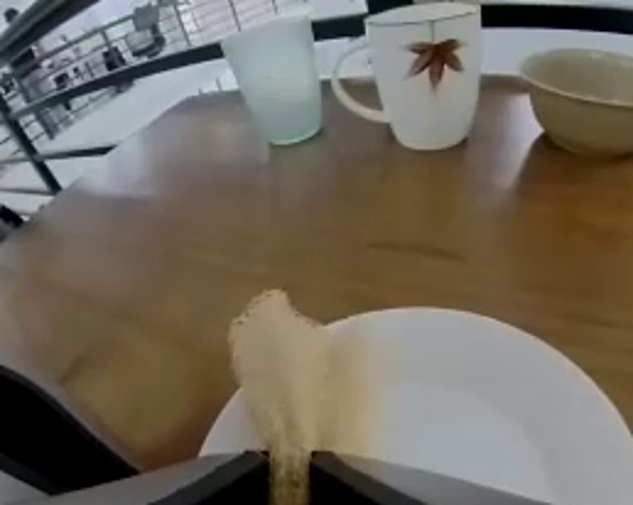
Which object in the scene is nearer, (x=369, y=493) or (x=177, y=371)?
(x=369, y=493)

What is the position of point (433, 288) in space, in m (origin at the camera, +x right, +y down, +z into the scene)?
(0.055, 0.017, 0.173)

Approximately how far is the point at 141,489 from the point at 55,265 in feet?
0.908

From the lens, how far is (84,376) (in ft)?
0.591

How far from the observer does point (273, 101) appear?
301 millimetres

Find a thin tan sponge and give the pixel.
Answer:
(280, 371)

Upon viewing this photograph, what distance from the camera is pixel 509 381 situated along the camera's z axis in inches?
4.84

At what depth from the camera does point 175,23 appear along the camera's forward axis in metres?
3.858

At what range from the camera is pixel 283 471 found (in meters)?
0.100

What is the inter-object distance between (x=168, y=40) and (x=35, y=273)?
15.268 feet

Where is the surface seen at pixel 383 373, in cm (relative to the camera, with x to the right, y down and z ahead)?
(2.6, 4.7, 13.8)

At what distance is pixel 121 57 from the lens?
12.117 feet

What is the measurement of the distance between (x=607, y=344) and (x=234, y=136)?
35.4 centimetres

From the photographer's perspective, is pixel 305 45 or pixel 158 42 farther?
pixel 158 42

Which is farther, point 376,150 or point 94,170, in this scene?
point 94,170

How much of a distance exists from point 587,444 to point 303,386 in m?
0.097

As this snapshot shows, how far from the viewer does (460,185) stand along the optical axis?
22.7 cm

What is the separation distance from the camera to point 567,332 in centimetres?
13.8
